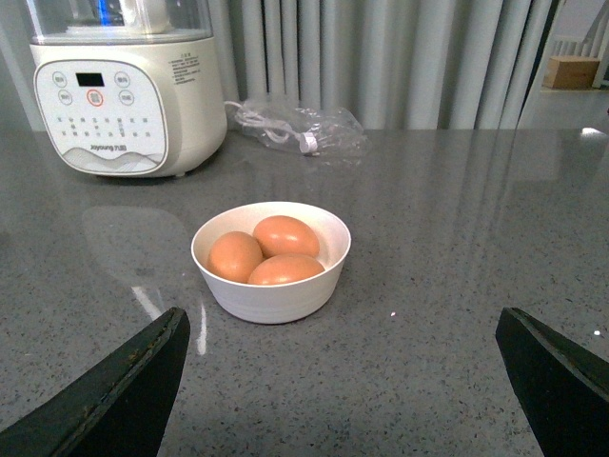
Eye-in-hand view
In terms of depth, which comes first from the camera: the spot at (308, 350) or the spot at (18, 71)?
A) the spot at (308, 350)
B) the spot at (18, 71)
A
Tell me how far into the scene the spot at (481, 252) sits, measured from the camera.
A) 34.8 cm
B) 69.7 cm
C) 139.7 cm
A
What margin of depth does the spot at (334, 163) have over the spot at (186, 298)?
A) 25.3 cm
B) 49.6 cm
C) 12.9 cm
A
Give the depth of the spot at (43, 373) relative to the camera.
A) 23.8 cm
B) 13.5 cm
A
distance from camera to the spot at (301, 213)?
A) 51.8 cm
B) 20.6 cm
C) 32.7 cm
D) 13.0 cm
C
